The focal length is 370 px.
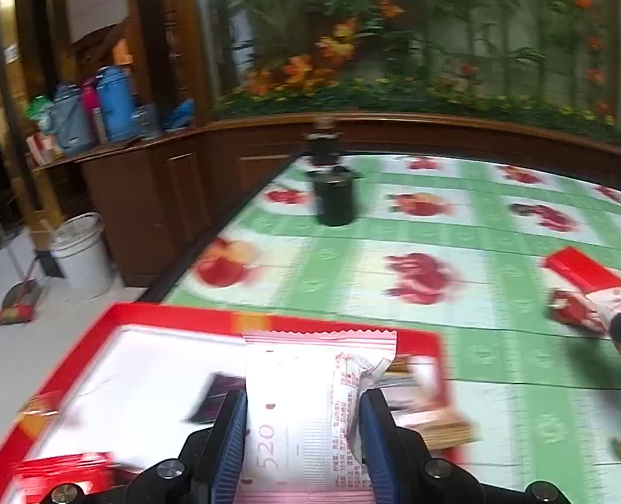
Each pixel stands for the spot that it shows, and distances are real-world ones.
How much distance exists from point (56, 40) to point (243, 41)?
122.1 centimetres

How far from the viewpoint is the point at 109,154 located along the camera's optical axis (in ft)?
4.527

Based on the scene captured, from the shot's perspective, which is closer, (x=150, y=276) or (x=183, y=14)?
(x=183, y=14)

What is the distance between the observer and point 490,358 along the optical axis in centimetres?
24.7

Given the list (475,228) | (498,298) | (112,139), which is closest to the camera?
(498,298)

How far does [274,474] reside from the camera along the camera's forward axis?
95 millimetres

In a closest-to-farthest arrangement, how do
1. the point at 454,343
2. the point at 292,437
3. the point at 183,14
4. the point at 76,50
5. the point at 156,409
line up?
the point at 292,437
the point at 156,409
the point at 454,343
the point at 183,14
the point at 76,50

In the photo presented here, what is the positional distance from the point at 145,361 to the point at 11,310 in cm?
208.0

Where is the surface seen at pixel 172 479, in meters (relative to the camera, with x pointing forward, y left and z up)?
(0.063, 0.030, -0.047)

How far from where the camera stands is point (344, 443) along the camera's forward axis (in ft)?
0.325

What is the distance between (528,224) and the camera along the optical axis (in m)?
0.440

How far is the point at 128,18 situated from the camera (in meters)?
1.206

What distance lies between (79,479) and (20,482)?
0.042 m

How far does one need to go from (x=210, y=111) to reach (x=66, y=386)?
1412mm

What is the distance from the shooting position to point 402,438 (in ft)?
0.267

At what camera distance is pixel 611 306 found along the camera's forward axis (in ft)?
0.585

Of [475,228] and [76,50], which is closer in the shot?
[475,228]

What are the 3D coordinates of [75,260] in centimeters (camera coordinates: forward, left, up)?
(160.5, 119.7, -0.6)

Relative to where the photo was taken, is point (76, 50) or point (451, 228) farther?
point (76, 50)

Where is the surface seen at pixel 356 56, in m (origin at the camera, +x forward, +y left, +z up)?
(1.233, -0.173, 0.741)

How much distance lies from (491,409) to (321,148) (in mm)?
559

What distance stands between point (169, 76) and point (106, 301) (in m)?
1.149

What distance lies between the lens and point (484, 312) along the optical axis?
0.294 m
